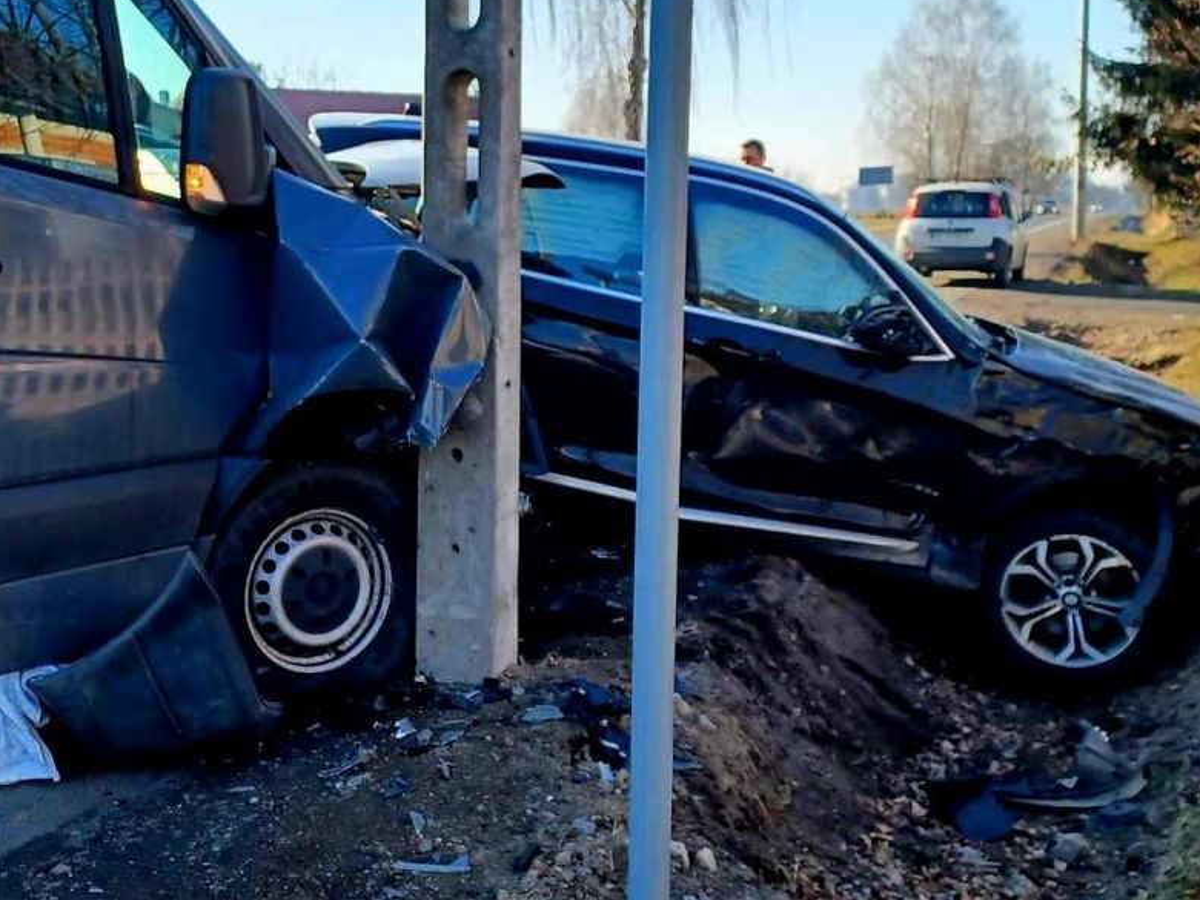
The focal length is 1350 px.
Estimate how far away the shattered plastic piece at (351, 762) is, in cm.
389.3
